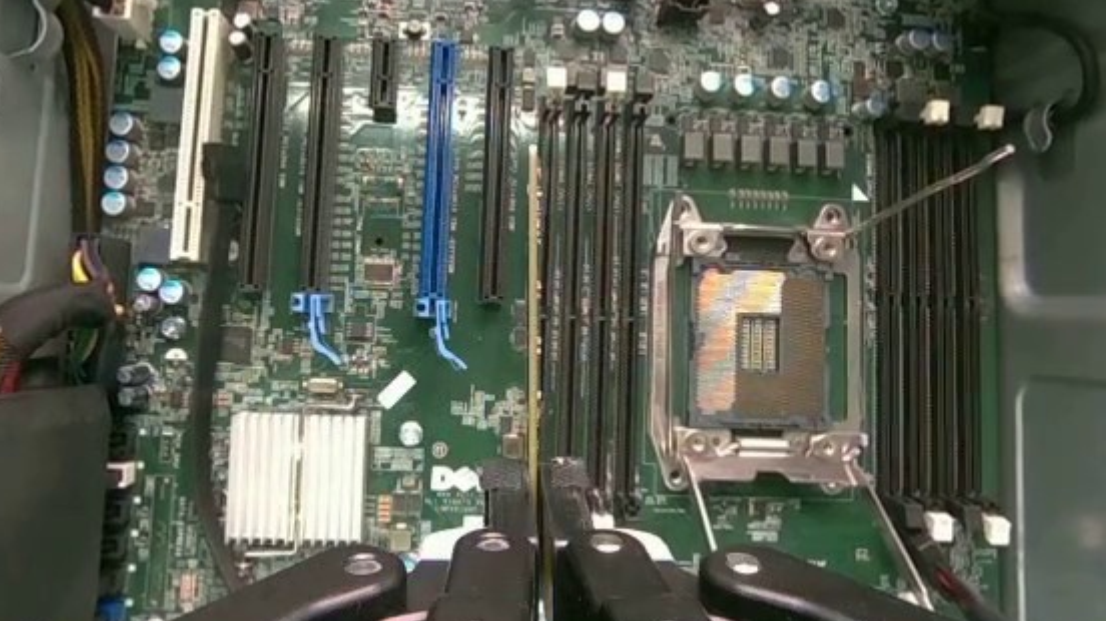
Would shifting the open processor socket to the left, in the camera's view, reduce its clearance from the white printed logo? Yes
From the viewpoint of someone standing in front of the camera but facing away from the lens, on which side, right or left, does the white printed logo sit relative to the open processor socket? Left
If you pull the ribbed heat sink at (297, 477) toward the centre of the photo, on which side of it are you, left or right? Right
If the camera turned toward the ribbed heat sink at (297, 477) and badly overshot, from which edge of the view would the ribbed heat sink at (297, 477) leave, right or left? Right
